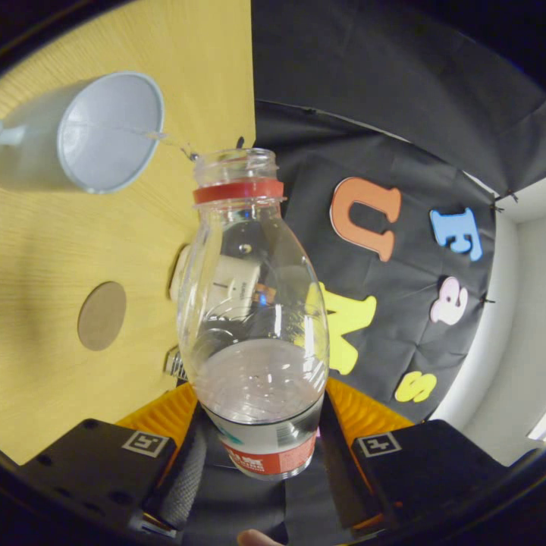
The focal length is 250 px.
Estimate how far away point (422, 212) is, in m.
0.876
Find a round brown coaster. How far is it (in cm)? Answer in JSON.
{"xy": [103, 315], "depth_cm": 30.8}
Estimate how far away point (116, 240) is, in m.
0.297
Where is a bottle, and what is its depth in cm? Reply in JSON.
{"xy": [254, 303], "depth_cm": 8.1}
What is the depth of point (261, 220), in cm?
8.5
